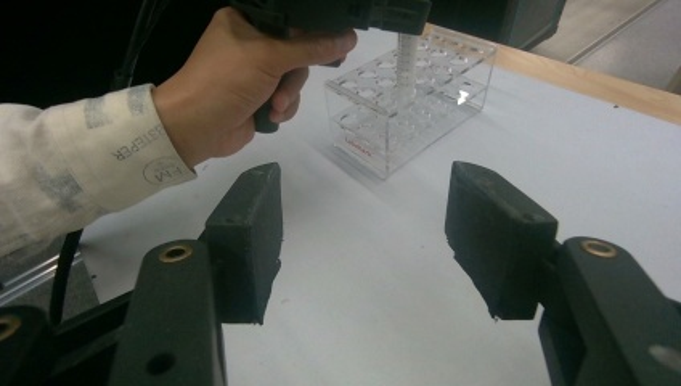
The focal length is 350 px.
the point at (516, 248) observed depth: 75mm.
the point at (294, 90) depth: 249mm.
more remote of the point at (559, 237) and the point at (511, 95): The point at (511, 95).
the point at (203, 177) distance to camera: 354mm.
